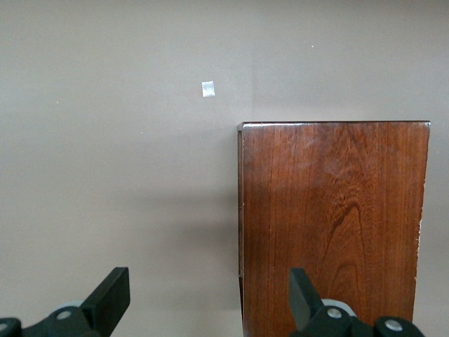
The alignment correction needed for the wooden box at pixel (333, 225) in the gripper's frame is 0.162 meters to the right and 0.033 meters down.
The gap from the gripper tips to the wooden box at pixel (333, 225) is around 0.275 meters.
